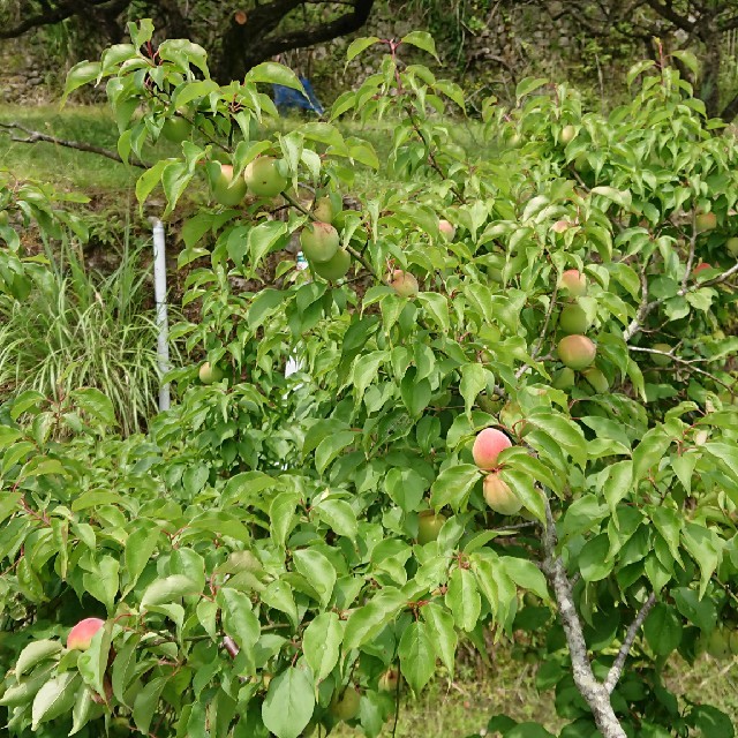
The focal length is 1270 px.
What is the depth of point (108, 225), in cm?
396.7
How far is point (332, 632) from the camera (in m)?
1.37
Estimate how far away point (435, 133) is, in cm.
211.0
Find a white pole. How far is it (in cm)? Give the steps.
Position in the image: (160, 306)
Edges: (156, 218), (165, 409)
Apparent size = sqrt((165 - 156)^2 + (409 - 218)^2) = 191 px
Real size ≈ 57.0 cm
Distance from the camera = focal length * real size / apparent size = 1270 * 57.0 / 191 = 379.0 cm
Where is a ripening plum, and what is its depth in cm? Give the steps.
Position in the image: (489, 447)
Edges: (479, 466), (499, 430)
Apparent size = sqrt((499 - 479)^2 + (466 - 430)^2) = 41 px
Real size ≈ 4.8 cm
Distance from the camera = focal length * real size / apparent size = 1270 * 4.8 / 41 = 148.7 cm
